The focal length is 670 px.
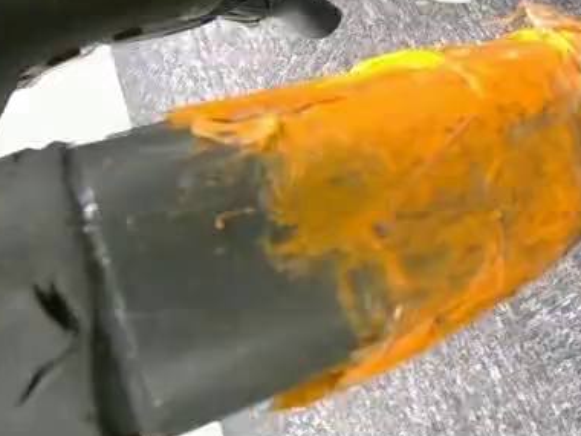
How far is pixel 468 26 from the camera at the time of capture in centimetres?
56.8

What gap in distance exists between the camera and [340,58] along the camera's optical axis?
724 mm

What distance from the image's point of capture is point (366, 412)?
0.791 meters

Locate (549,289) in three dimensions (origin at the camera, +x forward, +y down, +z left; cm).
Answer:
(54.7, 6.3, -22.2)

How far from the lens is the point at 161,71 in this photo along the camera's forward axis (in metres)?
1.115

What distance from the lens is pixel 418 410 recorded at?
0.710 metres

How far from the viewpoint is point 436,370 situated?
0.681 meters

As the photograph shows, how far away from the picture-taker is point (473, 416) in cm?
64.3

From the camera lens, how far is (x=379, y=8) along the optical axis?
66.3cm

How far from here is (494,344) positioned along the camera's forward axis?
1.998 feet
